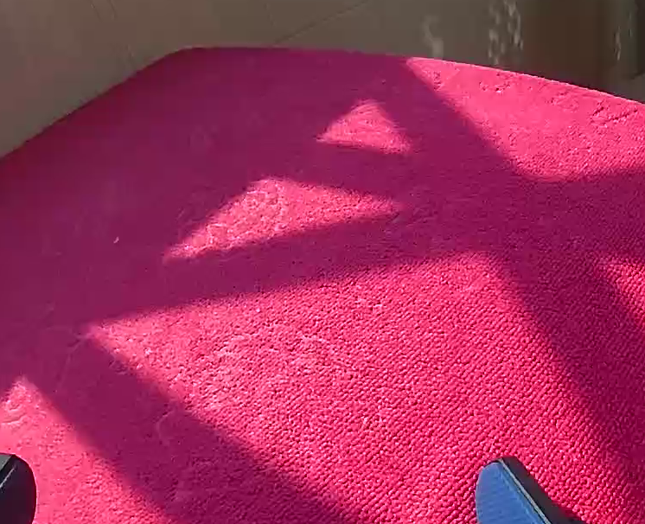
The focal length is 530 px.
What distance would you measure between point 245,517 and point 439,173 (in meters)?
0.150

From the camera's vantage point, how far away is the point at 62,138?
41.1cm

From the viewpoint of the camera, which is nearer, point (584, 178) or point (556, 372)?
point (556, 372)

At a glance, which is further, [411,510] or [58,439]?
[58,439]

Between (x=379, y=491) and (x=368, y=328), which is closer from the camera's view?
(x=379, y=491)

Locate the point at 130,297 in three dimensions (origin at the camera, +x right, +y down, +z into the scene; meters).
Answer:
(-0.079, 0.014, 0.208)

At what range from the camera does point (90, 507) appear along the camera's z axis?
0.444 ft

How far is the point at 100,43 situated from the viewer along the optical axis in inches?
18.94

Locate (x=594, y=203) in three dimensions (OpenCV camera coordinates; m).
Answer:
(0.098, -0.023, 0.174)

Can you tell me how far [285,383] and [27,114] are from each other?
44.6 cm

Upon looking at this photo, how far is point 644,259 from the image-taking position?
5.87 inches

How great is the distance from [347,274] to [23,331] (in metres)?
0.148

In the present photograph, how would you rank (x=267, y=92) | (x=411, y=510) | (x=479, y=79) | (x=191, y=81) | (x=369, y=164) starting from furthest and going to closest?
1. (x=191, y=81)
2. (x=267, y=92)
3. (x=479, y=79)
4. (x=369, y=164)
5. (x=411, y=510)

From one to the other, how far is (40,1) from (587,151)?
486 millimetres

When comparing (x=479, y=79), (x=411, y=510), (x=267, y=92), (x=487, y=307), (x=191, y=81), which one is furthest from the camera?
(x=191, y=81)

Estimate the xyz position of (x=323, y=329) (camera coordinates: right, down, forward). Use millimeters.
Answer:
(0, 21, 167)

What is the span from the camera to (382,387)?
0.471 ft

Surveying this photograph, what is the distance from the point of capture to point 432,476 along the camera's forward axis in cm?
12.0

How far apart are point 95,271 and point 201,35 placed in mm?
414

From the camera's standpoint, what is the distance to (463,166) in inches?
8.30

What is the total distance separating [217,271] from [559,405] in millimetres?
134

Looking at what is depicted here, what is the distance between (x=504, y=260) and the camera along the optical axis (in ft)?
0.546

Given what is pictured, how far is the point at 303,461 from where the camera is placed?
13.3cm
